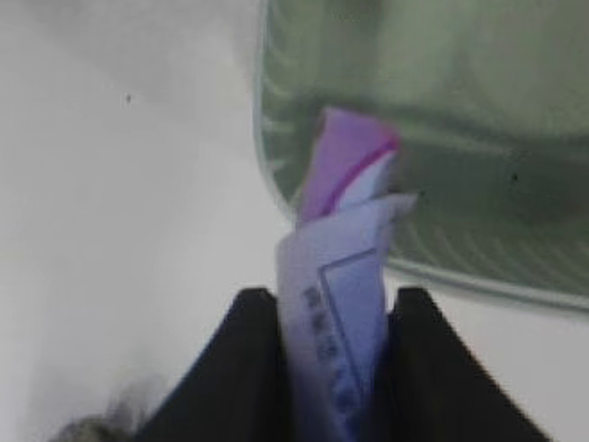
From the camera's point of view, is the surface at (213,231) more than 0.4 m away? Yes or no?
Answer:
no
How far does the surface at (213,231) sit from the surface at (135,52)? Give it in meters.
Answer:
In the real scene, the surface at (135,52) and the surface at (213,231) are separated by 0.07 m, point to point.
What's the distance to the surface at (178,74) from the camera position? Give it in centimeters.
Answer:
The distance from the camera to the surface at (178,74) is 30 cm.
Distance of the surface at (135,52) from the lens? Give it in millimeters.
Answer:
The surface at (135,52) sits 303 mm from the camera.
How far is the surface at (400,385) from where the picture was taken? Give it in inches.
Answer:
Measured from the camera, the surface at (400,385) is 4 in away.
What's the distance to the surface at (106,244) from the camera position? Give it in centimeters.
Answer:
The estimated depth of the surface at (106,244) from the camera is 30 cm.
